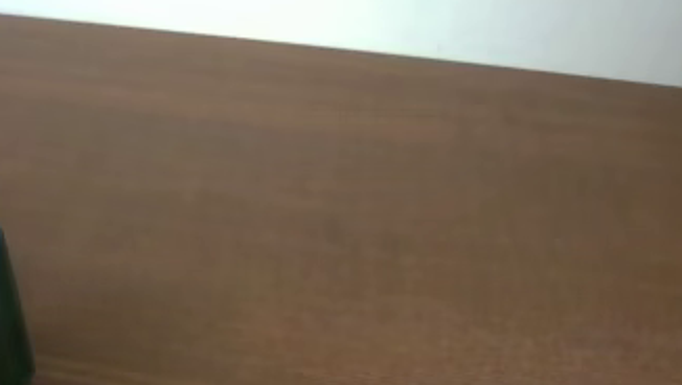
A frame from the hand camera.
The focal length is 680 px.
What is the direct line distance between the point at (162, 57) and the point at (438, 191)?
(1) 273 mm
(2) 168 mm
(1)
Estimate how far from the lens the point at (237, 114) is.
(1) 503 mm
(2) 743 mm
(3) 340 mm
(1)
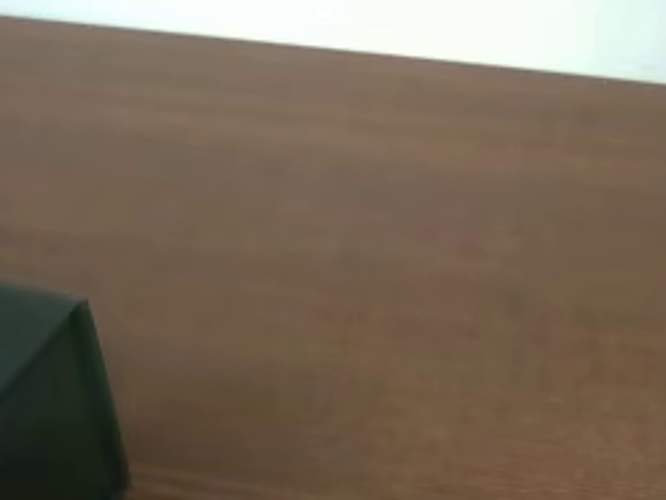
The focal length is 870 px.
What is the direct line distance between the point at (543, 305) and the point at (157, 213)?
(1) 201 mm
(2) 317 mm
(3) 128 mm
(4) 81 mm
(1)
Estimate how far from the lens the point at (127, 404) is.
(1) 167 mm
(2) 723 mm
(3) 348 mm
(3)
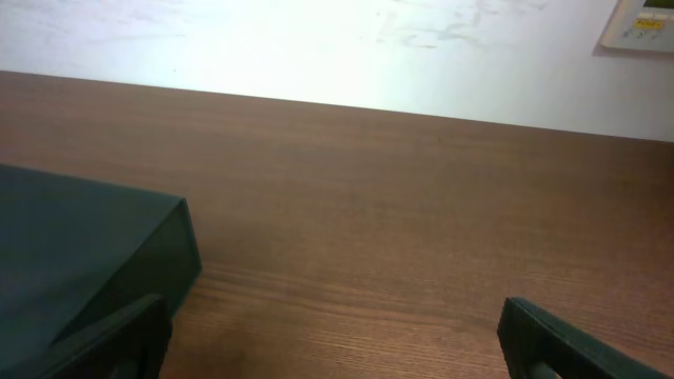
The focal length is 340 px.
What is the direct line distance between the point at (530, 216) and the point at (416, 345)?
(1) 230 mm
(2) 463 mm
(1)
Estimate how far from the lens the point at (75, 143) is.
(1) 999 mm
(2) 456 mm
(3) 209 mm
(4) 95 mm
(2)
